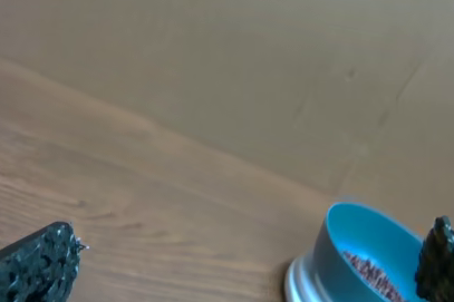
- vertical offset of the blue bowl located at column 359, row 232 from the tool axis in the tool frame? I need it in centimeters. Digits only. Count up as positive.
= -26.6
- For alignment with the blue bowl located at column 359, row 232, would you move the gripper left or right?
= right
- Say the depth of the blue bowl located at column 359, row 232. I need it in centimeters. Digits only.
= 46.4
